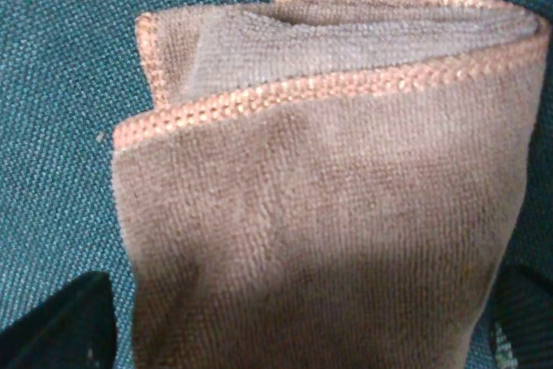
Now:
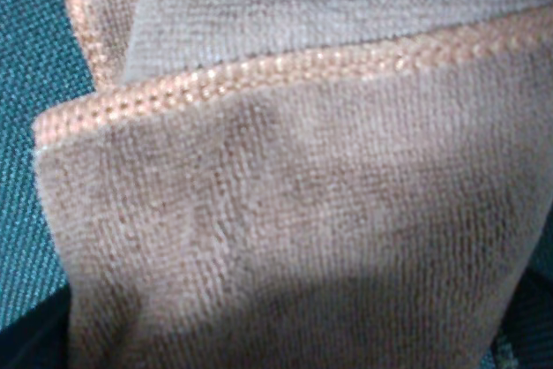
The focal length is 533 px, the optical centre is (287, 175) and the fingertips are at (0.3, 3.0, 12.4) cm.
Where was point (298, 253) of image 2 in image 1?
[322, 230]
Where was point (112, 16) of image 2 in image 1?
[173, 49]
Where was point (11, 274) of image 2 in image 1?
[67, 267]
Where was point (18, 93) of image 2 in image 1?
[87, 110]
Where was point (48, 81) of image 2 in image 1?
[113, 101]
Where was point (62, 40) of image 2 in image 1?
[127, 68]
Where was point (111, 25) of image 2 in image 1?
[172, 56]
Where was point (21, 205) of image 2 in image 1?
[82, 205]
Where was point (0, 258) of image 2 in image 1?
[59, 252]
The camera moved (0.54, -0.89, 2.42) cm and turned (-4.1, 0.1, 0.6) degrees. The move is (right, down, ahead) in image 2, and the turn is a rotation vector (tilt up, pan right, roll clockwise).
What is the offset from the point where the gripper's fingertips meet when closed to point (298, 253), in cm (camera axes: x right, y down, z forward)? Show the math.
Match in image 1: (322, 230)
Lens distortion: small
With the camera's turn undone = (322, 230) rotated by (4.1, -0.1, -0.6) degrees = (321, 191)
Shift in y = 191 - 253 = -62 px
Pixels from centre = 191 - 175 = 16 px
Depth = (focal length * move down - pixels from centre * move ahead) / shift = (533 * (-0.89) - 16 * 2.42) / (-62) = (-474.37 - 38.72) / (-62) = -513.09 / (-62) = 8.3 cm
Right of the camera = (x - centre x) * depth / focal length = (298 - 287) * 8.3 / 533 = 0.2 cm
Down from the camera = (y - centre y) * depth / focal length = (253 - 175) * 8.3 / 533 = 1.2 cm
Offset = (right, down, depth) - fingertips = (0.2, 1.2, 8.3) - (0.3, 3.0, 12.4) = (-0.1, -1.8, -4.1) cm
Would the fingertips close on that exact spot? no
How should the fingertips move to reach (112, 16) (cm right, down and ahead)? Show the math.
Match in image 1: (173, 49)
Lens distortion: small
With the camera's turn undone = (173, 49) rotated by (4.1, -0.1, -0.6) degrees = (168, 9)
Shift in x = 168 - 112 = 56 px
Pixels from centre = 168 - 287 = -119 px
Depth = (focal length * move right - pixels from centre * move ahead) / shift = (533 * 0.54 - (-119) * 2.42) / 56 = (287.82 - (-287.98)) / 56 = 575.8 / 56 = 10.3 cm
Right of the camera = (x - centre x) * depth / focal length = (112 - 287) * 10.3 / 533 = -3.4 cm
Down from the camera = (y - centre y) * depth / focal length = (16 - 175) * 10.3 / 533 = -3.1 cm
Offset = (right, down, depth) - fingertips = (-3.4, -3.1, 10.3) - (0.3, 3.0, 12.4) = (-3.7, -6.1, -2.1) cm
Would the fingertips close on that exact spot? no
